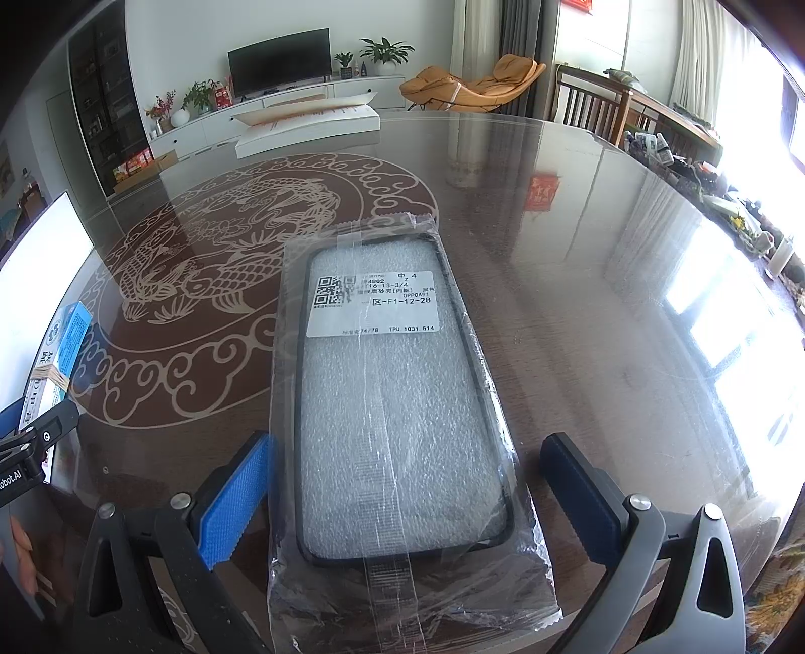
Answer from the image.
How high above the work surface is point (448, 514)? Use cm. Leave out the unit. 1.9
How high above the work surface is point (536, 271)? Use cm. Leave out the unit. 0.0
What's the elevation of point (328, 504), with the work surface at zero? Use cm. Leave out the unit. 1.9
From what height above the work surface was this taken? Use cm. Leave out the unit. 11.8
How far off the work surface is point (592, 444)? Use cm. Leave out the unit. 0.0
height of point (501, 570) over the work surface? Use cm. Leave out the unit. 1.9
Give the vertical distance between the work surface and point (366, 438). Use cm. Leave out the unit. 1.8
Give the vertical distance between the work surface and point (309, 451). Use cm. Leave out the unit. 1.8
